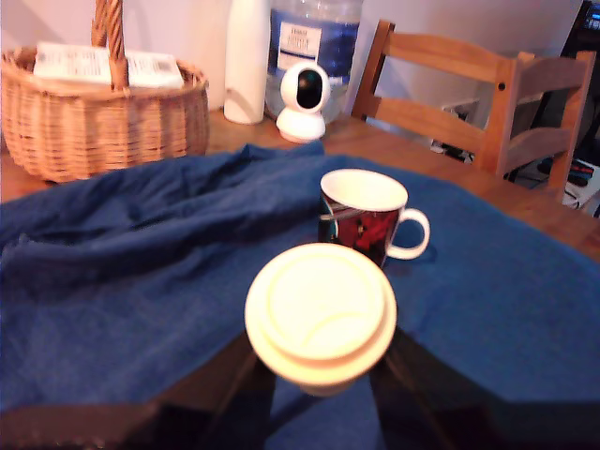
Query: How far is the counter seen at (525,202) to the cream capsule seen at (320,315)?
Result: 605 mm
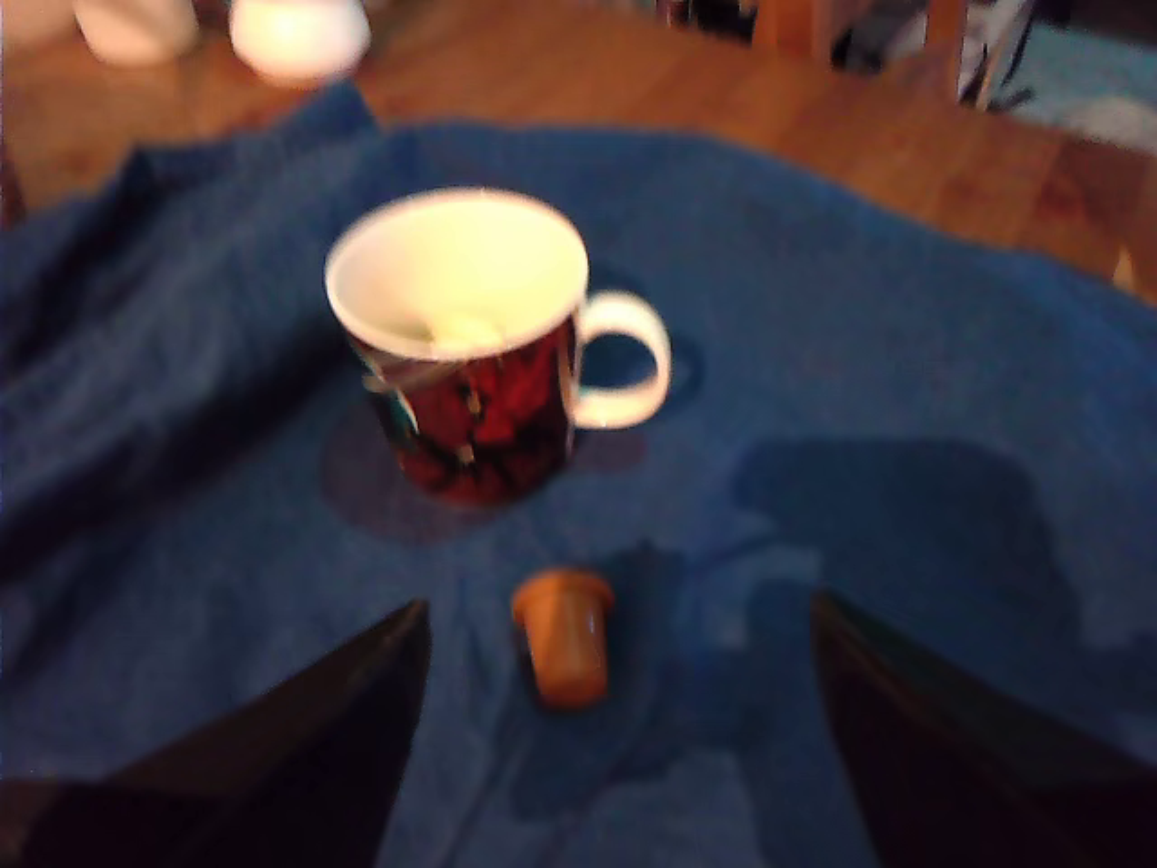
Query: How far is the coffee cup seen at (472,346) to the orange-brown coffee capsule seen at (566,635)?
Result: 86 mm
